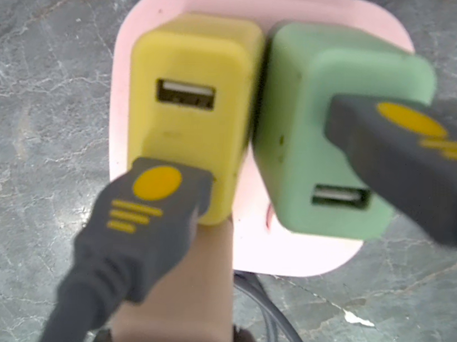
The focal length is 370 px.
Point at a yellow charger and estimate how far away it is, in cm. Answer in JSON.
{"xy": [197, 58], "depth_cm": 7.6}
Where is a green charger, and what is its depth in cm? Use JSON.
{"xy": [323, 60], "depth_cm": 7.6}
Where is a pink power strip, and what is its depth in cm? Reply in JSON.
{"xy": [271, 251], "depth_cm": 14.1}
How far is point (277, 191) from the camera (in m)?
0.090
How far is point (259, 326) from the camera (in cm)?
19.4
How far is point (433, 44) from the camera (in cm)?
13.7
